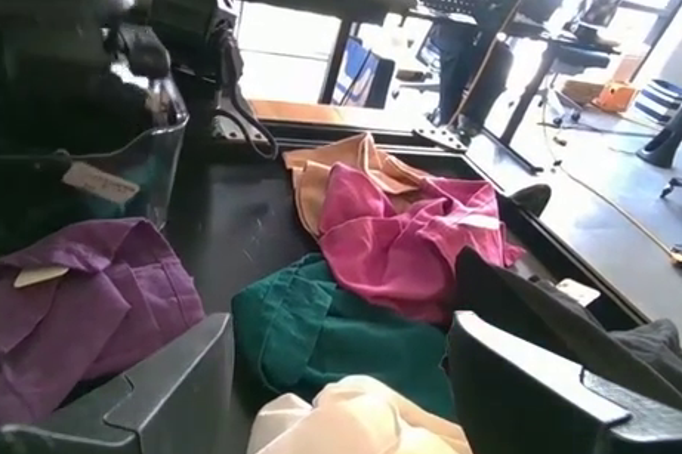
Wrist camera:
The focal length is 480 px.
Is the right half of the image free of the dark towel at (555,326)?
no

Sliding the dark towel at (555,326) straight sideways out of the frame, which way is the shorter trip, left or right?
right

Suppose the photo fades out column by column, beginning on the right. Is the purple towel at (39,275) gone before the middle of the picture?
no

